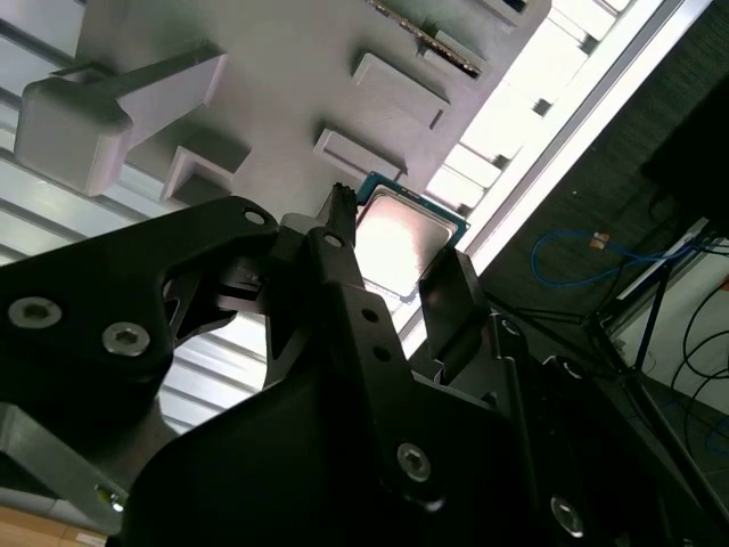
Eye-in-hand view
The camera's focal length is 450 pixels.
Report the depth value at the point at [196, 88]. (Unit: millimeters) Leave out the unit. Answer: 239
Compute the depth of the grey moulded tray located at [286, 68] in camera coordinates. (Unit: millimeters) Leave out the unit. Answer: 259
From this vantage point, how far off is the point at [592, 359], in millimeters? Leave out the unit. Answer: 1441
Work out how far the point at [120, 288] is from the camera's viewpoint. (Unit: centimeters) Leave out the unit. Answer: 7.4
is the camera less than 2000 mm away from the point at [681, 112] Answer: Yes
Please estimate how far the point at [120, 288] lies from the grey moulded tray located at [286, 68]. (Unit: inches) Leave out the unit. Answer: 8.6
